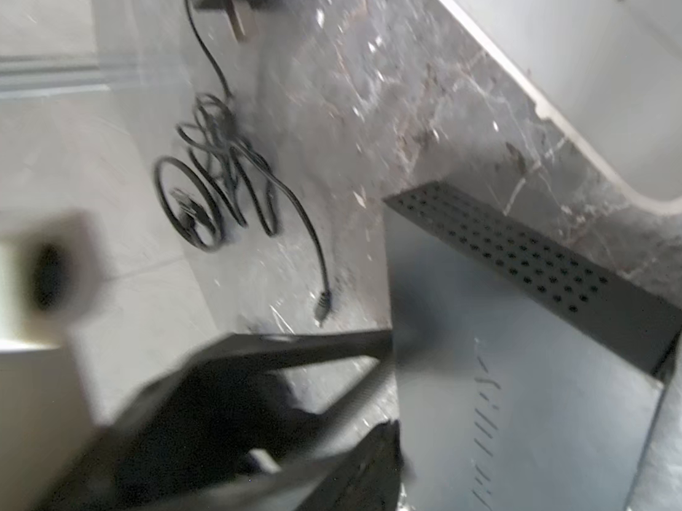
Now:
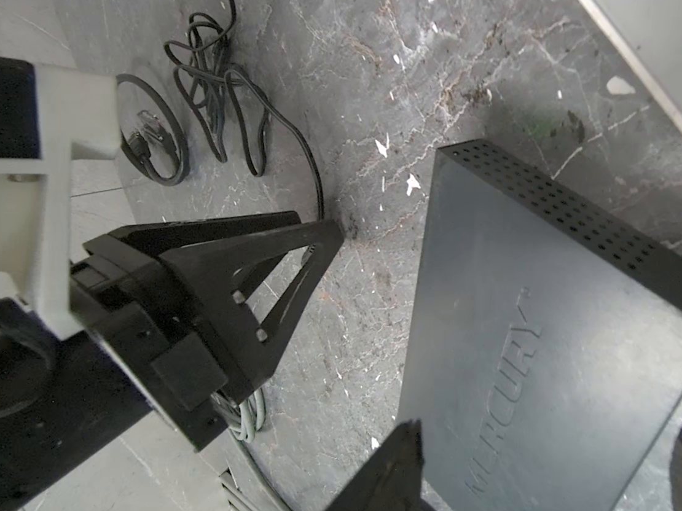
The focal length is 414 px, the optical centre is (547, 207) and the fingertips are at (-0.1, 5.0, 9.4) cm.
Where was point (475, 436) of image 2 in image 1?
[468, 491]
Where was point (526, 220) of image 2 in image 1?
[466, 267]
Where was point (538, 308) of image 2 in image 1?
[495, 357]
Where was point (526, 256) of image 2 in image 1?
[473, 304]
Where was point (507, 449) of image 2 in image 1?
[498, 506]
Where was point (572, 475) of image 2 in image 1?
out of view
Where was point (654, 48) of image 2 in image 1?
[544, 71]
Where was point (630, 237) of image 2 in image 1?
[580, 272]
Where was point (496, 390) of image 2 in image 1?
[476, 444]
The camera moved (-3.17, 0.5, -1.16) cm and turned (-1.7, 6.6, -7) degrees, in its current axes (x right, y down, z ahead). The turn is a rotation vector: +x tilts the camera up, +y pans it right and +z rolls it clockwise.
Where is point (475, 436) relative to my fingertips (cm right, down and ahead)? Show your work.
In image 1: (468, 491)
Lens distortion: small
With the camera's turn undone = (468, 491) rotated by (1.7, -6.6, 7) degrees = (385, 468)
Shift in x = 385 - 475 = -90 px
Pixels from centre = 385 - 547 = -162 px
Depth = (focal length × move right - pixels from centre × move ahead) / shift = (414 × (-3.17) - (-162) × (-1.16)) / (-90) = (-1312.38 - 187.92) / (-90) = -1500.3 / (-90) = 16.7 cm
Right of the camera ≈ -2.9 cm
Down from the camera ≈ 8.7 cm
From the fingertips = (right, down, depth) - fingertips = (-2.9, 8.7, 16.7) - (-0.1, 5.0, 9.4) = (-2.8, 3.7, 7.3) cm
If I closed now, would that point be between the fingertips? no
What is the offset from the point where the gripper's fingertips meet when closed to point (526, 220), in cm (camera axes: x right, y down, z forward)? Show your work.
In image 1: (466, 267)
Lens distortion: small
With the camera's turn undone = (466, 267) rotated by (1.7, -6.6, 7) degrees = (409, 243)
Shift in x = 409 - 526 = -117 px
Pixels from centre = 409 - 547 = -138 px
Depth = (focal length × move right - pixels from centre × move ahead) / shift = (414 × (-3.17) - (-138) × (-1.16)) / (-117) = (-1312.38 - 160.08) / (-117) = -1472.46 / (-117) = 12.6 cm
Right of the camera = (x - centre x) × depth / focal length = (526 - 547) × 12.6 / 414 = -0.6 cm
Down from the camera = (y - centre y) × depth / focal length = (220 - 207) × 12.6 / 414 = 0.4 cm
From the fingertips = (right, down, depth) - fingertips = (-0.6, 0.4, 12.6) - (-0.1, 5.0, 9.4) = (-0.5, -4.6, 3.2) cm
If I closed now, would that point be between the fingertips? no
